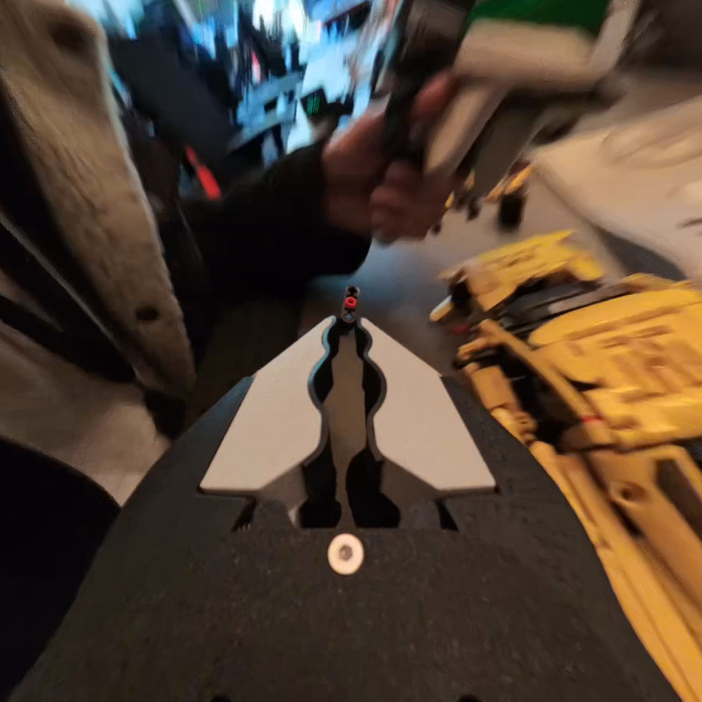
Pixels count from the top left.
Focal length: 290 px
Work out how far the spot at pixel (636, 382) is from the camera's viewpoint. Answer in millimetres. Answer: 113
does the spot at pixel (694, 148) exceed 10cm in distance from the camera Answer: Yes
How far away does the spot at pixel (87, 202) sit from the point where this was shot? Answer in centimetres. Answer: 17.4
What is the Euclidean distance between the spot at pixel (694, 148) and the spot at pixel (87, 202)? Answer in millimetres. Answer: 475
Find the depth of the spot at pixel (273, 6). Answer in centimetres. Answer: 267.5
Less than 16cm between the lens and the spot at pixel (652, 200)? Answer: No
